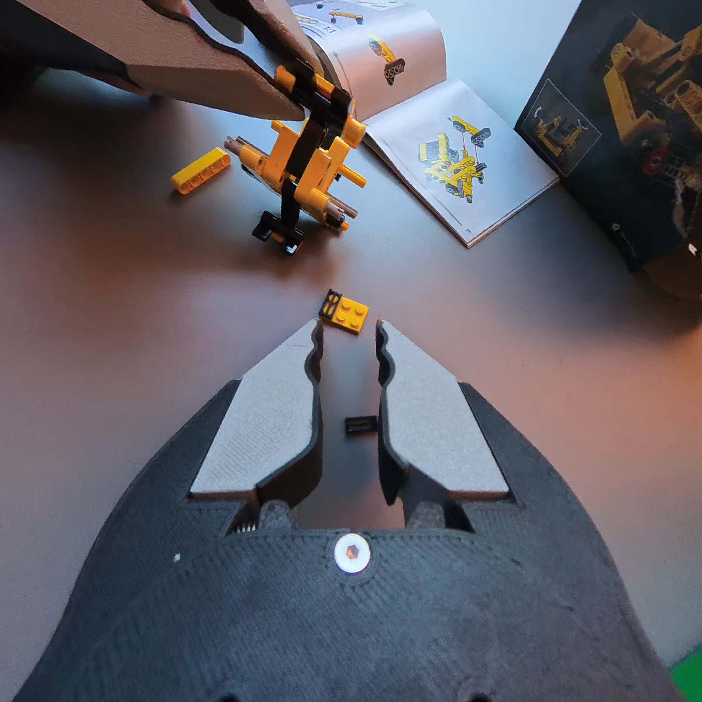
Operator: What distance is the point at [93, 174] from the camera at?
Robot: 17.4 cm
Operator: what is distance between the point at [364, 254] and the point at [516, 35]
Robot: 27.9 cm
Operator: Tell me how far into the scene the point at [516, 35] sits, measured from the camera.
Robot: 26.5 cm
Operator: Estimate the distance from the camera to the point at [335, 191].
Robot: 19.1 cm
Operator: Find the distance between the point at [604, 63] and the camera.
Robot: 16.2 cm
Operator: Camera distance of the point at [279, 83]?
Robot: 11.8 cm
